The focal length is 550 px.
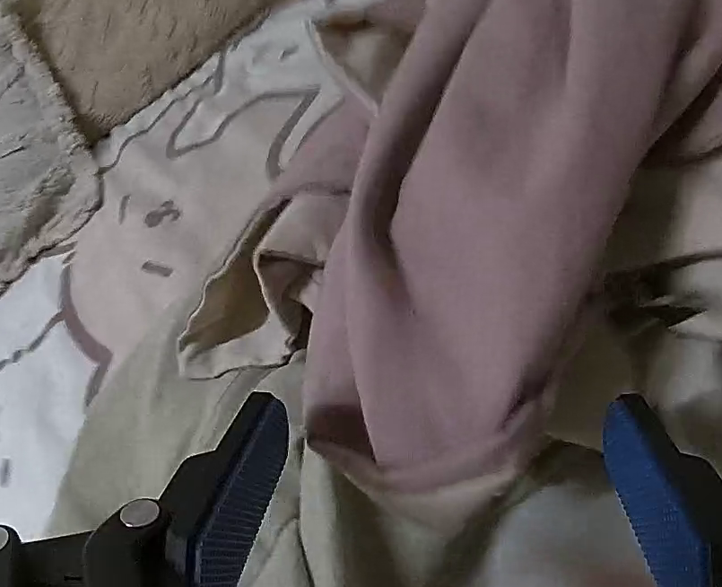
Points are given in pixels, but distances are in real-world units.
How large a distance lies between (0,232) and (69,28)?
26.6 cm

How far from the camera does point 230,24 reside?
1.775 feet

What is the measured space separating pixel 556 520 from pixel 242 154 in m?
0.318

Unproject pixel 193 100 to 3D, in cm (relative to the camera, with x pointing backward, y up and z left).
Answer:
(-48.7, 17.7, 16.3)

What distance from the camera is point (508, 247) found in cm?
11.3

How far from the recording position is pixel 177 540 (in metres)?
0.068

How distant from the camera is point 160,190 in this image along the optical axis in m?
0.401

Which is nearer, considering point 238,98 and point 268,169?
point 268,169

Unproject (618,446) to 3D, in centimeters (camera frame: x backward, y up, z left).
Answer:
(-9.2, -2.9, -4.6)

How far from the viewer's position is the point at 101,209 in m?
0.425

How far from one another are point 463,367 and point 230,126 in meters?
0.370

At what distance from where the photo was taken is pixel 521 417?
99 mm

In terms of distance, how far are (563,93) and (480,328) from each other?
0.062 meters

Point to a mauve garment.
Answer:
(534, 144)

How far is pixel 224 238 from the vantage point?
0.328 metres

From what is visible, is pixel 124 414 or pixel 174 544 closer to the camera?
pixel 174 544

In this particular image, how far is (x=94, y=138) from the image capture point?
19.98 inches
